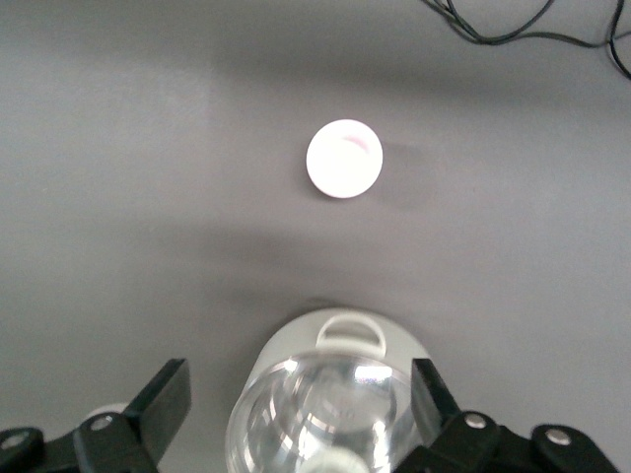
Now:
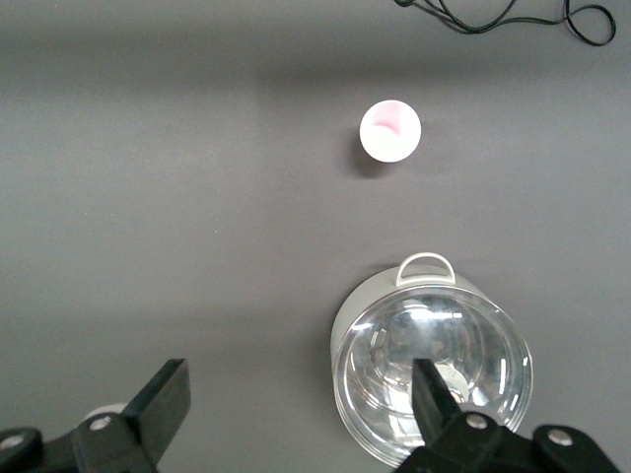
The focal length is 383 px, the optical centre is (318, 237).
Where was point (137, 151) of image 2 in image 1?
[76, 123]
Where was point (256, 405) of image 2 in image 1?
hidden
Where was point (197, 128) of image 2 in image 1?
[142, 108]
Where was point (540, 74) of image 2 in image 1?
[559, 109]
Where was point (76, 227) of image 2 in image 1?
[7, 194]
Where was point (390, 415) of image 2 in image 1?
[298, 465]
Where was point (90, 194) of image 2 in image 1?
[23, 162]
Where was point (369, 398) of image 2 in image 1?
[280, 441]
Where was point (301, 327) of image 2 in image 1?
[227, 346]
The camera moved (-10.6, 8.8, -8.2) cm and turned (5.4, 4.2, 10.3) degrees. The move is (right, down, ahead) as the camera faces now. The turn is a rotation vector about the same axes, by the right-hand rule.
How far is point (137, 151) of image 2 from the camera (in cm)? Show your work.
Match in image 1: (76, 123)
Lens distortion: small
With the camera's turn undone = (76, 123) rotated by (-5.4, -4.2, -10.3) degrees = (26, 205)
Shift in x = 26 - 137 = -111 px
Pixels from centre = 26 - 318 = -292 px
Depth = (focal length * move right - pixels from centre * move ahead) / shift = (383 * (-10.6) - (-292) * (-8.2)) / (-111) = (-4059.8 - 2394.4) / (-111) = -6454.2 / (-111) = 58.1 cm
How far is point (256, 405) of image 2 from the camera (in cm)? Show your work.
Match in image 1: hidden, so can't triangulate
Estimated depth ≈ 60.8 cm
